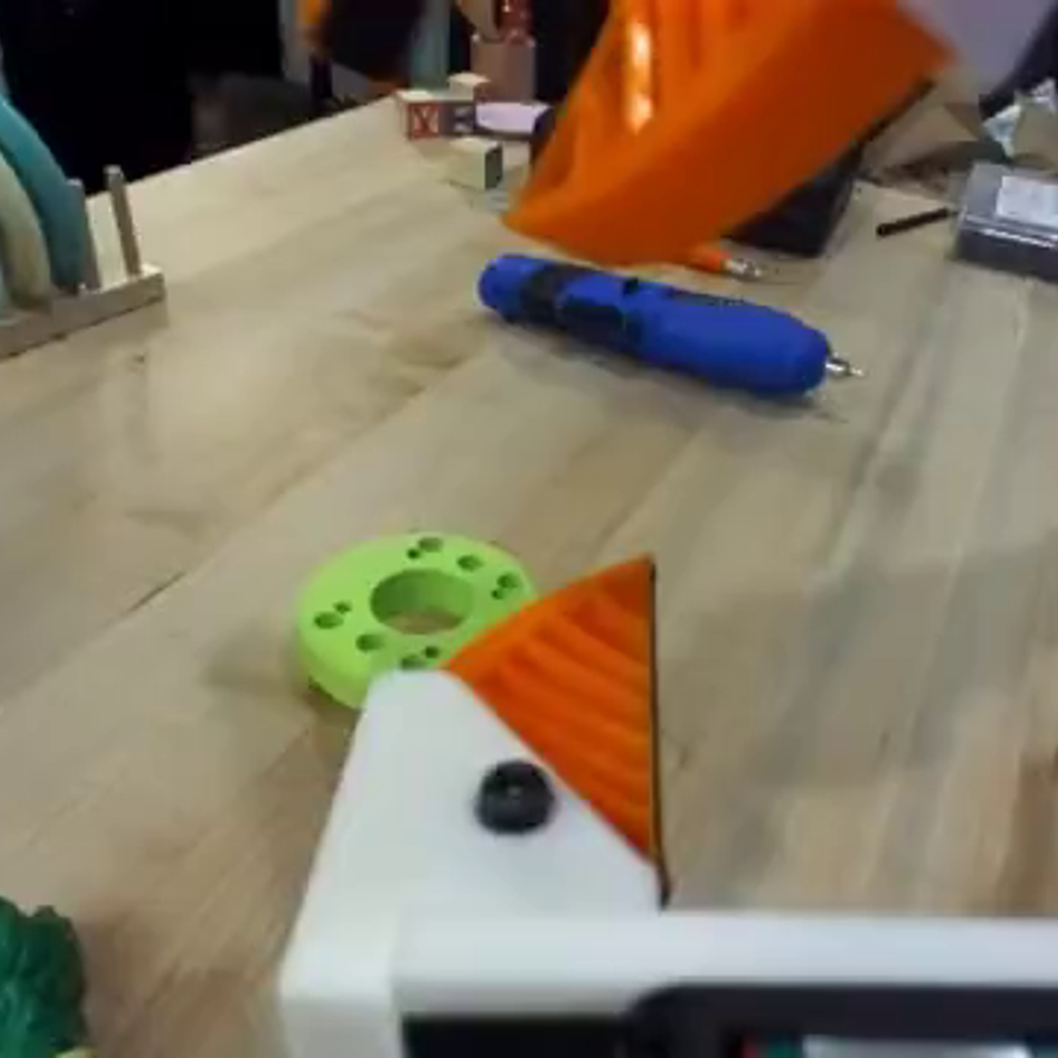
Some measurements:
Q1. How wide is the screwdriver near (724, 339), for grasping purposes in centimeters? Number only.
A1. 4.3

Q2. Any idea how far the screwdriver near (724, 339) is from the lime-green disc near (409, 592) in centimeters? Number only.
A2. 25.1

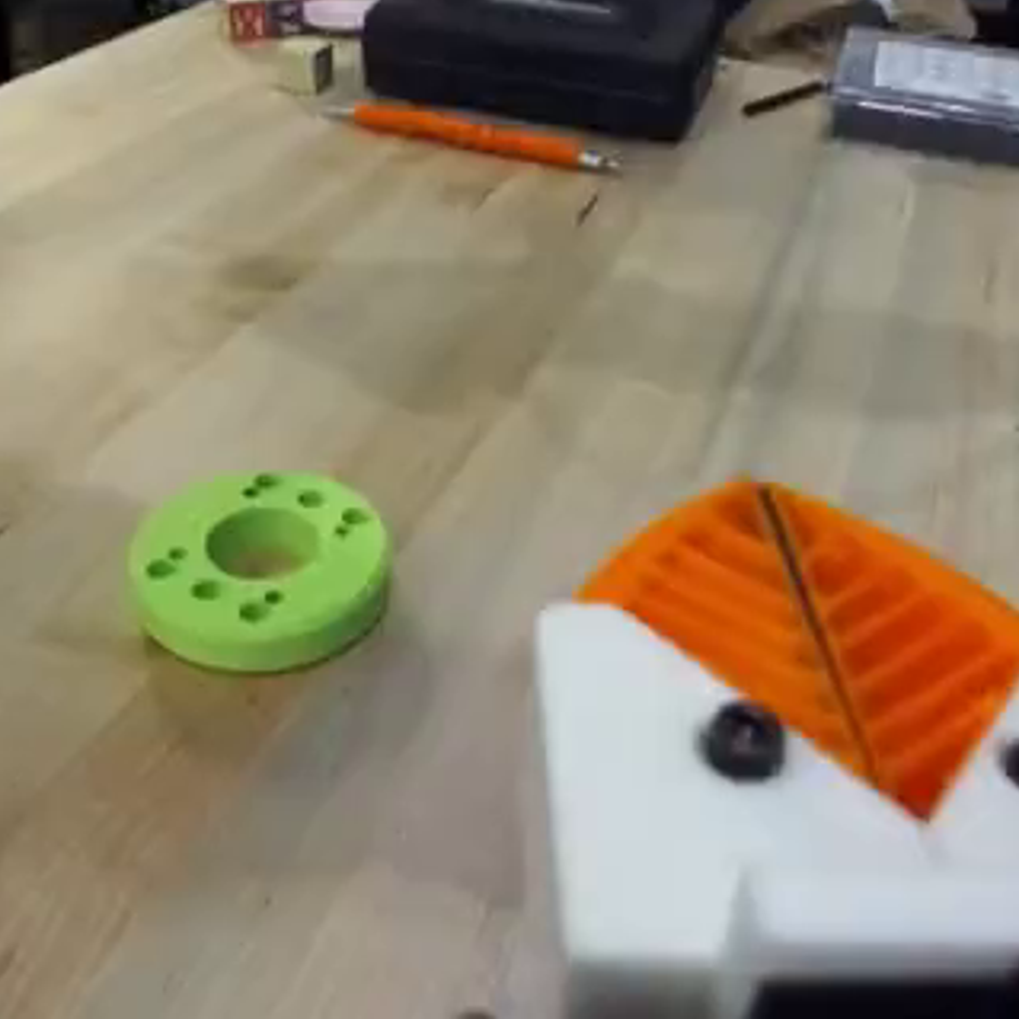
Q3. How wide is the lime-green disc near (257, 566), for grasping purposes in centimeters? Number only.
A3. 8.5

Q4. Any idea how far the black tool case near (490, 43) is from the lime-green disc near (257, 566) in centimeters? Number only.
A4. 49.3

